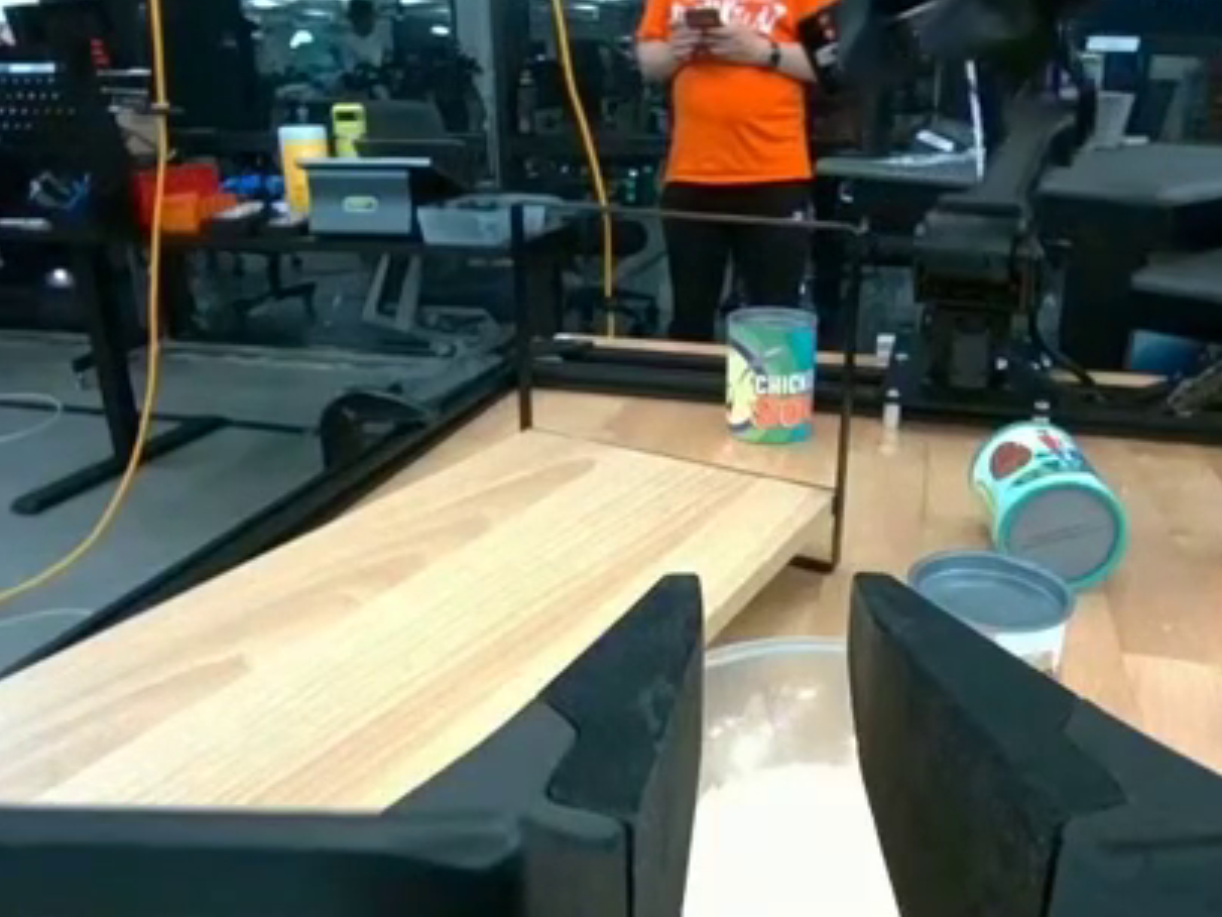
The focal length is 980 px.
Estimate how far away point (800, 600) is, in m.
0.486
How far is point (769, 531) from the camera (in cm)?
45.9
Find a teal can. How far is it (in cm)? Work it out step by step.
Pixel: (769, 334)
Endpoints: (771, 310), (771, 443)
Span in the image = 443 - 310 = 133 px
Physical span ≈ 9.4 cm
Distance = focal length × physical span / span in the image = 980 × 9.4 / 133 = 69.3 cm
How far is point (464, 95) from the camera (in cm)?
355.7
